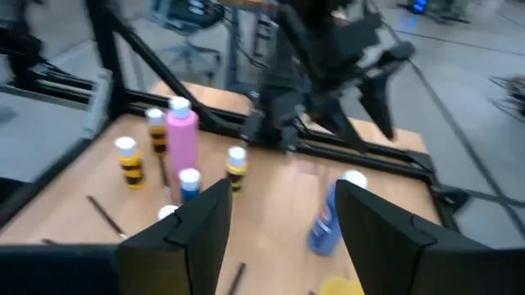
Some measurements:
> If someone meant to list the white cap at <125, 142> and the blue bottle at <325, 233> from left to right but mistakenly went right to left, which would they name first, the blue bottle at <325, 233> or the white cap at <125, 142>? Format: JSON
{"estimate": "the blue bottle"}
> Scanning the image from right to left, is the white cap at <125, 142> passed before the blue bottle at <325, 233>? Format: JSON
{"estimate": "no"}
> With image rows numbered from the top starting at zero, is the row number of the white cap at <125, 142> larger than that of the blue bottle at <325, 233>? Format: JSON
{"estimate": "no"}
